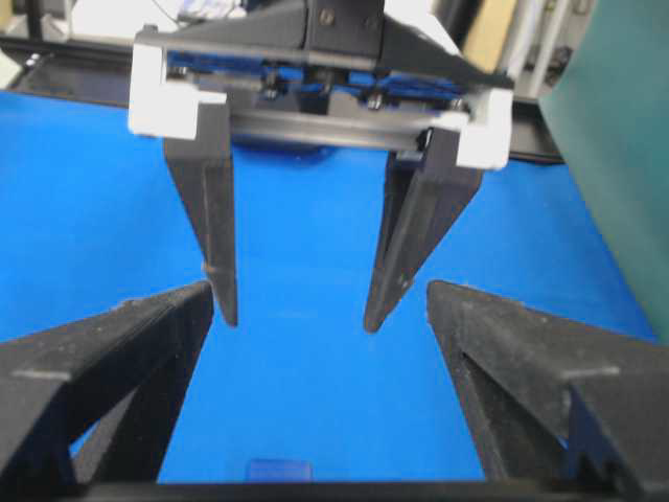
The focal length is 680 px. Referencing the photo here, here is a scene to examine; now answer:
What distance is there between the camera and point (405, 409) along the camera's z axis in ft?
1.666

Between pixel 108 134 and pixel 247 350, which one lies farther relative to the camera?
pixel 108 134

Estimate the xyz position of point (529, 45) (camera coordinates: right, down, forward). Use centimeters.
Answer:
(66.2, -71.1, 224.8)

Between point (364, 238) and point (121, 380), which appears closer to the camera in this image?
point (121, 380)

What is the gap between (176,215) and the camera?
0.640 m

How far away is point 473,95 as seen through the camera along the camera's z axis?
23.7 centimetres

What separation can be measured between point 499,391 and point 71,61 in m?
0.846

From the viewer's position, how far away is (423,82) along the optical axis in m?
0.227

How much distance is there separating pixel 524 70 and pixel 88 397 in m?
2.457

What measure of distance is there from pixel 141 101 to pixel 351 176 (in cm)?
54.1

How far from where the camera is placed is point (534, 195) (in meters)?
0.769

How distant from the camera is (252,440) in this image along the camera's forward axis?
0.462 meters

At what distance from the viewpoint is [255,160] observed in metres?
0.738

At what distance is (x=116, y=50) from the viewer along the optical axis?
0.856m

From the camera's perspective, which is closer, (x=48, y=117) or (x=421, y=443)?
(x=421, y=443)

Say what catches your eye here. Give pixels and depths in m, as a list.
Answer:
- block [279,469]: 0.402 m

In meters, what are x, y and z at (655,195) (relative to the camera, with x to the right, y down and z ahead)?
(0.315, -0.063, 0.655)

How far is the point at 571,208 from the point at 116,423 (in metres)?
0.713
